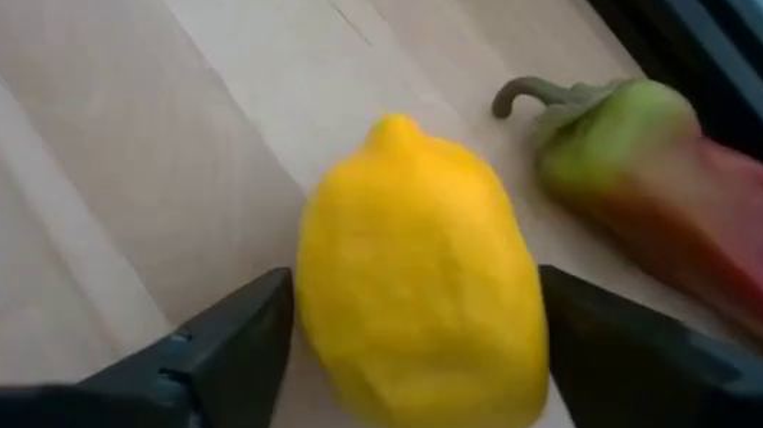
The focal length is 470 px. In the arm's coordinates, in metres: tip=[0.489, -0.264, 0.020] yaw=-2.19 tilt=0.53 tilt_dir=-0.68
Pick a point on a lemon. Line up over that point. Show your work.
Lemon: at (420, 286)
Spot straight below the gripper: (409, 291)
Offset right in the picture ≈ -0.001 m
Offset up in the picture ≈ 0.000 m
Picture right, in the arm's axes = (cos(yaw), sin(yaw)) = (cos(-2.19), sin(-2.19)) = (-0.580, -0.814)
Picture up, in the arm's axes = (-sin(yaw), cos(yaw)) = (0.814, -0.580)
Move = offset right * picture right + offset up * picture up = -0.001 * (-0.580, -0.814) + 0.000 * (0.814, -0.580) = (0.001, 0.001) m
Goal = tip + move = (0.489, -0.264) + (0.001, 0.001) = (0.490, -0.263) m
Distance to move = sqrt(0.001^2 + 0.001^2) = 0.001 m
Lined up to begin with (within 0.02 m)? 0.001 < 0.02, so yes
